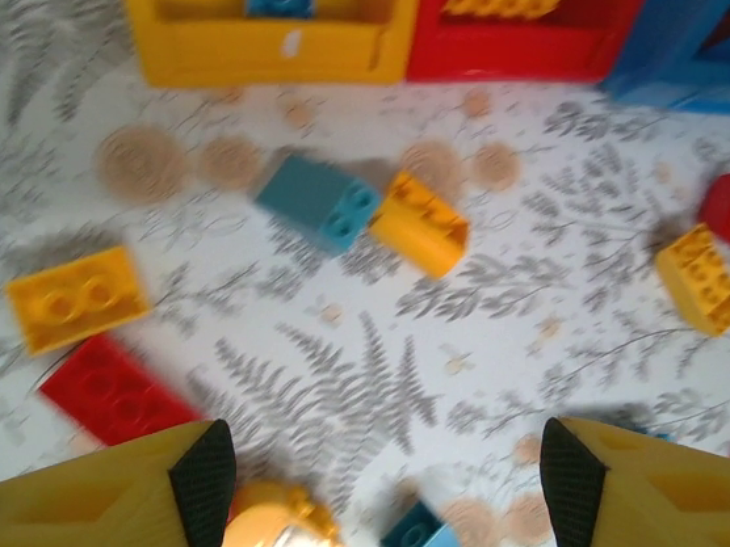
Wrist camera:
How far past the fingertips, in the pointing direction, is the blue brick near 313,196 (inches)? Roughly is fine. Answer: 6 inches
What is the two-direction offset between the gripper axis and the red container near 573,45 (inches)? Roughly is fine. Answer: 4 inches to the right / 2 inches up
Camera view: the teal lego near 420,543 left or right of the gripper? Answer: right
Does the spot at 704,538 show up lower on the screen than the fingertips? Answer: yes
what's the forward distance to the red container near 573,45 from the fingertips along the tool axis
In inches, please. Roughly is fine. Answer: 9 inches
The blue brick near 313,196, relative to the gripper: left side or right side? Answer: left
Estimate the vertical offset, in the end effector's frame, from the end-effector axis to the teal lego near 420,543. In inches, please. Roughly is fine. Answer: 6 inches down
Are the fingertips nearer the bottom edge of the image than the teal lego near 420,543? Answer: no
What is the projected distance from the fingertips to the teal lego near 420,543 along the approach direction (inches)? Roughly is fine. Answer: 3 inches
